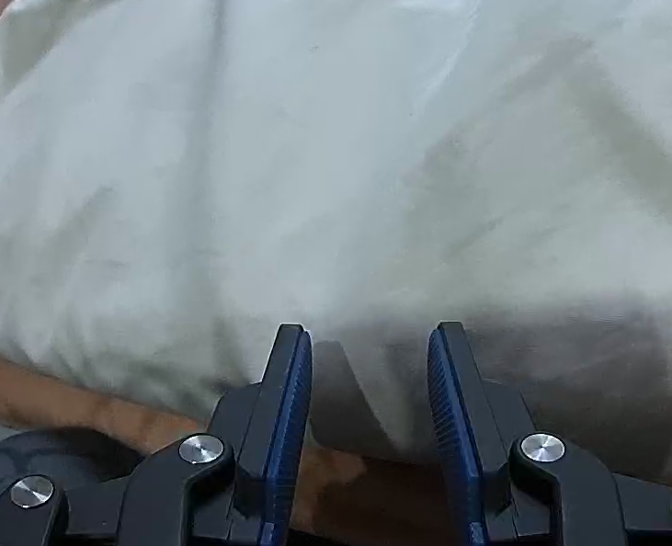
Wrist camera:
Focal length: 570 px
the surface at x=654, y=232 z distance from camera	11.9 cm
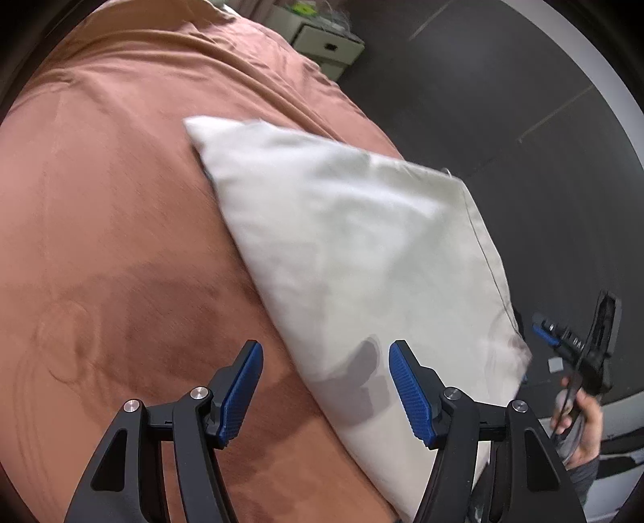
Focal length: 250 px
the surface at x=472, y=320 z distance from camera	23.0 cm
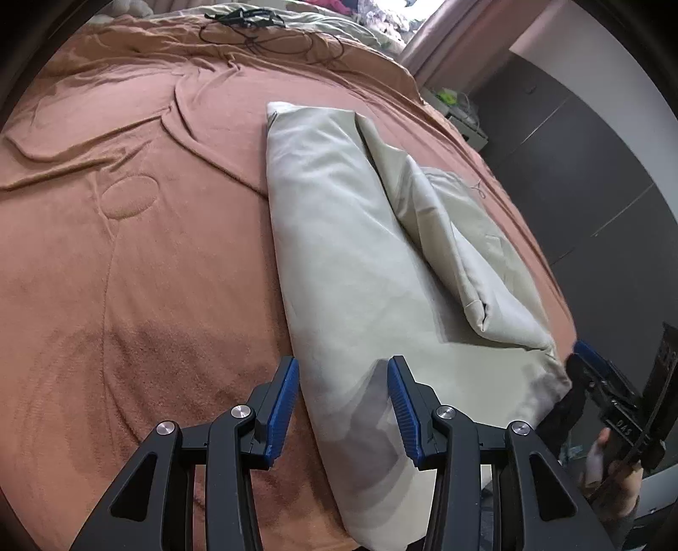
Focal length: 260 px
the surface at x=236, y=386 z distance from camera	13.0 cm
